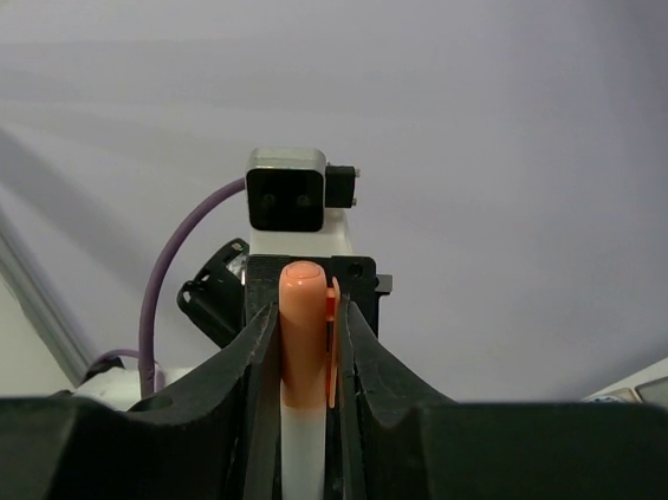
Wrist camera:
Of the spot at (x=524, y=292) and the spot at (x=289, y=468), the camera is farther from the spot at (x=524, y=292).
The spot at (x=557, y=149) has a depth from the camera of 653 mm.
The depth of the spot at (x=394, y=453) is 44 mm.
The camera sees the spot at (x=118, y=290) at a depth of 735 mm.
The photo places the spot at (x=479, y=209) at a depth of 672 mm.
The spot at (x=289, y=468) and the spot at (x=394, y=453) sit about 122 mm from each other.
Taking depth into account, the spot at (x=557, y=149) and the spot at (x=479, y=209) are 134 mm apart.
From the viewpoint of this photo, the spot at (x=180, y=24) is 654 mm away.
